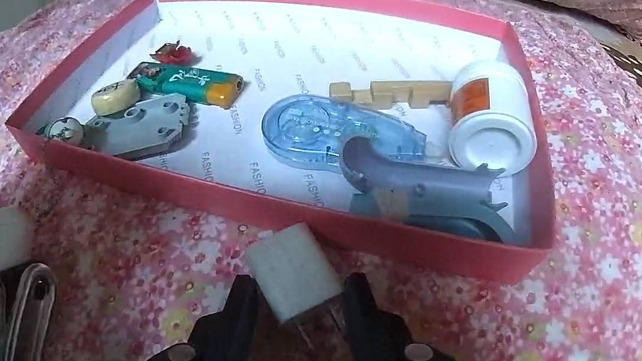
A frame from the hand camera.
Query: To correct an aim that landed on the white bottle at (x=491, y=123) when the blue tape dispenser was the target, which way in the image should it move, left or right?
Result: Left
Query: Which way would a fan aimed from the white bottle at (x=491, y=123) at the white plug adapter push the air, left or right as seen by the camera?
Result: Left
